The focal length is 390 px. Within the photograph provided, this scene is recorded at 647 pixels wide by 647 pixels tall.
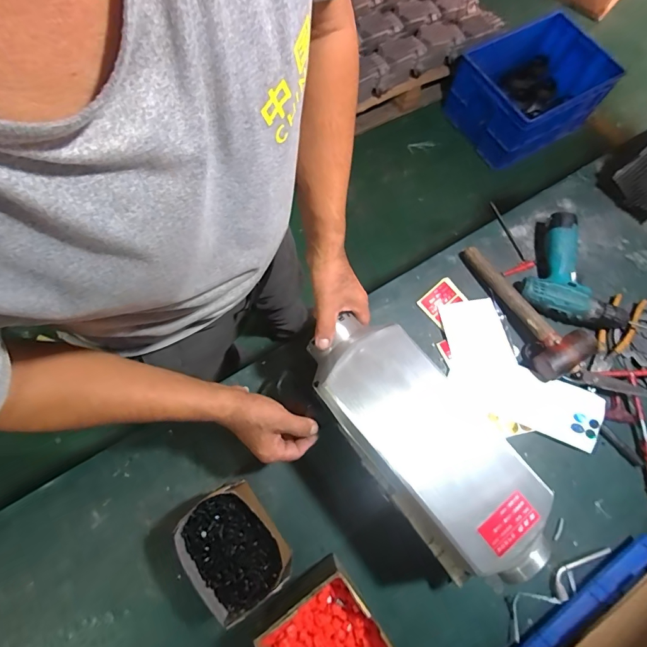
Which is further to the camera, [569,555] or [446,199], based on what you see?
[446,199]

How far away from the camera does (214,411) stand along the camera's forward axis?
0.453 metres

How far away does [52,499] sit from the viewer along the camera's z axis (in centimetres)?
59.5

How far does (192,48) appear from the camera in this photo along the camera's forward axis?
0.181m

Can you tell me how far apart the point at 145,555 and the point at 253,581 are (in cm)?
18.1

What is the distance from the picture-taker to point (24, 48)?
0.474ft

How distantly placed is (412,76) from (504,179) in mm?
583

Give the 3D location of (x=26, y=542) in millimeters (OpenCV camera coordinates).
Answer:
(-442, 325, 574)

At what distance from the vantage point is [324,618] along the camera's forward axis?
19.95 inches

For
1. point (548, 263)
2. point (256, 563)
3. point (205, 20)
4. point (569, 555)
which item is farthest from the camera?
point (548, 263)

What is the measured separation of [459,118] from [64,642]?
201.7cm

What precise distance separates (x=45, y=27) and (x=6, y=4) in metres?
0.012

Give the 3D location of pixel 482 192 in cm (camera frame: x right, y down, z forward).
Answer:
(64.9, -53.4, 157.5)

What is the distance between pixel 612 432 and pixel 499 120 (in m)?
1.331

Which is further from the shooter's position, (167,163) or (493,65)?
(493,65)

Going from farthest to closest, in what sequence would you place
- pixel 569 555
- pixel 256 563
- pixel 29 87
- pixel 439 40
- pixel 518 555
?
pixel 439 40, pixel 569 555, pixel 256 563, pixel 518 555, pixel 29 87

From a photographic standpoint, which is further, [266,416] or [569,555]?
[569,555]

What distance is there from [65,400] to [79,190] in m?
0.254

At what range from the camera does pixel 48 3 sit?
143 millimetres

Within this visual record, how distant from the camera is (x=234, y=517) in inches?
21.22

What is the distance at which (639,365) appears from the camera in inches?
27.21

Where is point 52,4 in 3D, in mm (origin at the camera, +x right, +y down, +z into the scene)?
(-101, -118, 143)

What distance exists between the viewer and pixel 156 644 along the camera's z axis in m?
0.548
